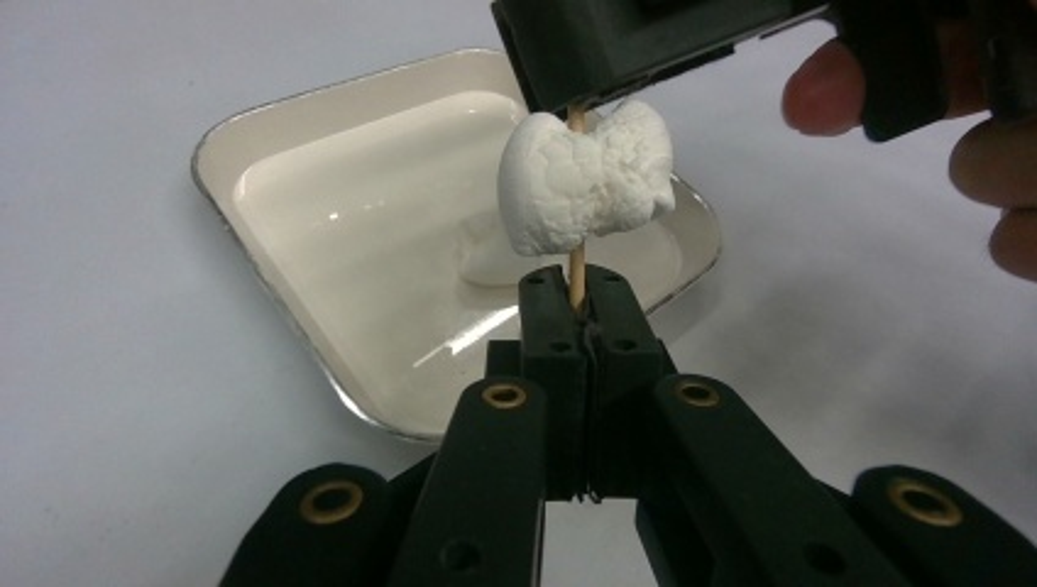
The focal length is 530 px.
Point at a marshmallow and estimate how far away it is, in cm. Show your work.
Location: (588, 182)
Edge pixels: (496, 190), (671, 167)
Apparent span = sqrt((671 - 496)**2 + (190 - 167)**2) = 177 px
Actual span ~ 3.2 cm
Depth = focal length * actual span / apparent span = 530 * 3.2 / 177 = 9.6 cm
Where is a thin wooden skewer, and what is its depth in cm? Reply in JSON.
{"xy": [575, 270], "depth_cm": 10.0}
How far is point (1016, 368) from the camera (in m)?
0.21
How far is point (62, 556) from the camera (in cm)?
12.3
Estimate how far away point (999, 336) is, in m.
0.21
